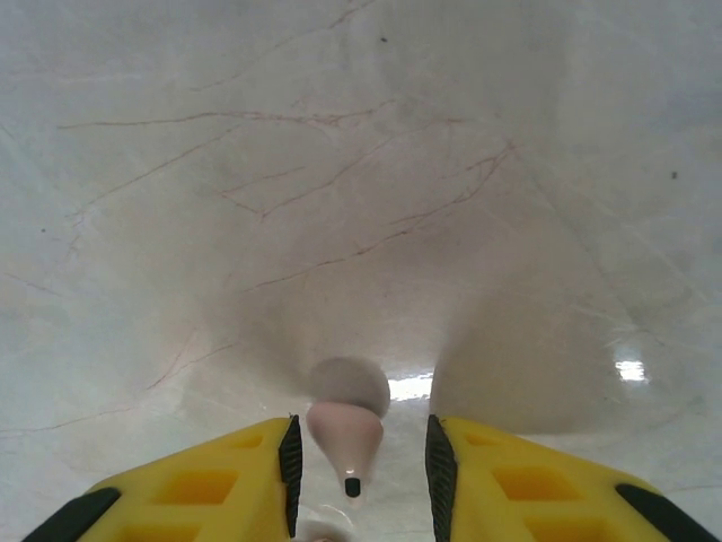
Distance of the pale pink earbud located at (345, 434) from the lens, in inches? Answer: 3.7 inches
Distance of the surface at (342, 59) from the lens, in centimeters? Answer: 6.9 centimeters
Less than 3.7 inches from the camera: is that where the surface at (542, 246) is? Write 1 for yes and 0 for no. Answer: 1
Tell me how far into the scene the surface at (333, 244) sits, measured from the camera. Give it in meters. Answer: 0.083 meters
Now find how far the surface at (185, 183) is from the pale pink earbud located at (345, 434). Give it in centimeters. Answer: 6.0 centimeters
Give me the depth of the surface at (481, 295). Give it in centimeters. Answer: 8.1 centimeters
